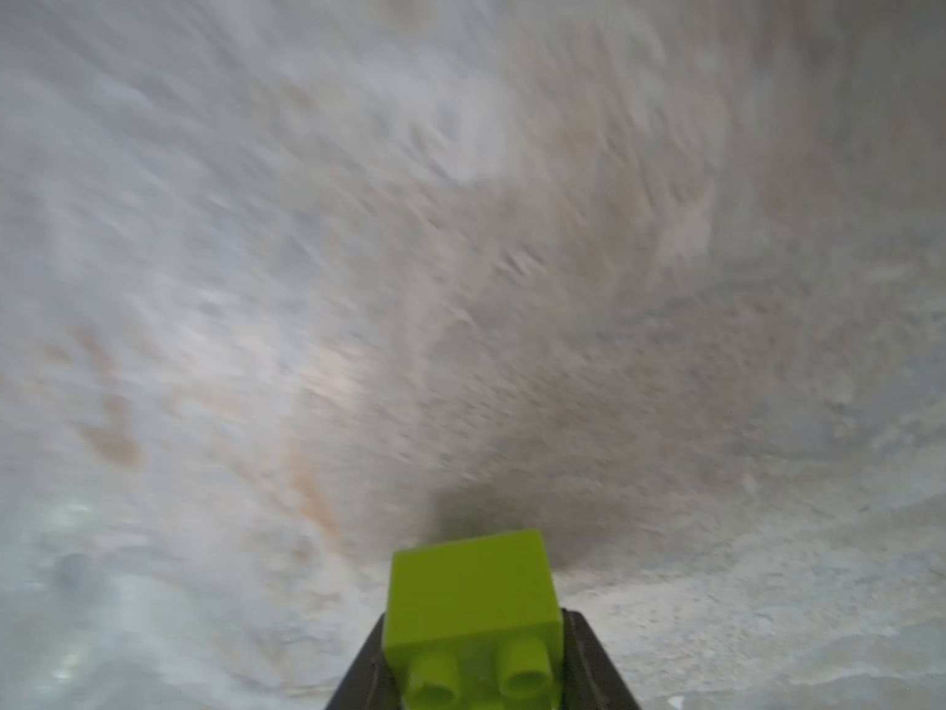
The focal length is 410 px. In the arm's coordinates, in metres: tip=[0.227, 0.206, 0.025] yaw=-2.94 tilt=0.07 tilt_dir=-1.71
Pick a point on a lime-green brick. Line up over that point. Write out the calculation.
Lime-green brick: pixel (476, 595)
Spot straight below the gripper: (481, 628)
Offset right in the image ≈ -0.001 m
Offset up in the image ≈ 0.021 m
Image right, in the arm's axes = (cos(yaw), sin(yaw)) = (cos(-2.94), sin(-2.94)) = (-0.980, -0.200)
Image up, in the arm's axes = (-sin(yaw), cos(yaw)) = (0.200, -0.980)
Move = offset right * image right + offset up * image up = -0.001 * (-0.980, -0.200) + 0.021 * (0.200, -0.980) = (0.005, -0.020) m
Goal = tip + move = (0.227, 0.206) + (0.005, -0.020) = (0.232, 0.186) m
Distance to move = sqrt(0.005^2 + (-0.020)^2) = 0.021 m
Already lined up (within 0.02 m)? 0.021 >= 0.02, so no
